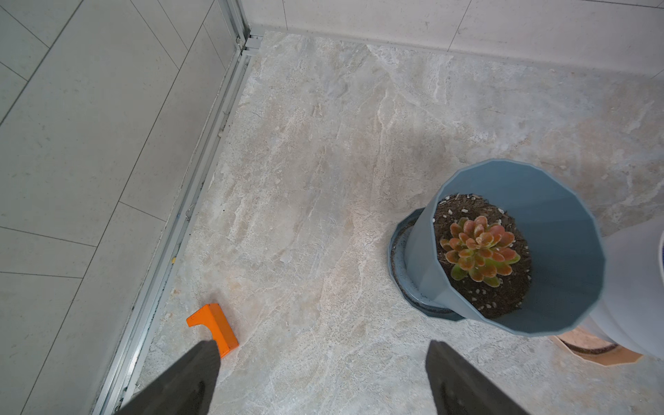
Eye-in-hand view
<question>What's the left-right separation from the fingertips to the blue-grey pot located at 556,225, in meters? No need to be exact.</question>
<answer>0.22 meters right.</answer>
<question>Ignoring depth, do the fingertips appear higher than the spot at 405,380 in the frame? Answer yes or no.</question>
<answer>Yes.</answer>
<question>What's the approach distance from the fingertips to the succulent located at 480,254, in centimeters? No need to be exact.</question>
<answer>Roughly 12 centimeters.</answer>
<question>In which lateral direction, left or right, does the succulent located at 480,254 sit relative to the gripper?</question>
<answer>Right.</answer>
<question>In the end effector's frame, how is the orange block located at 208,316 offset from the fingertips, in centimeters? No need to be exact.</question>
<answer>13 centimeters left, 13 centimeters down and 13 centimeters forward.</answer>
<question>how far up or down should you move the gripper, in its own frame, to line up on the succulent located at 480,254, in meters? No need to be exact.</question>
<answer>0.04 meters down.</answer>
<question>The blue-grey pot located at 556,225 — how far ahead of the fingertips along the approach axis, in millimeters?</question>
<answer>Roughly 128 millimeters.</answer>
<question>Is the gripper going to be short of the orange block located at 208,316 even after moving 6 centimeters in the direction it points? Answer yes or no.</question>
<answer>Yes.</answer>
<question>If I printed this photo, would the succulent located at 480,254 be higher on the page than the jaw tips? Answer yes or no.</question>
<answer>Yes.</answer>
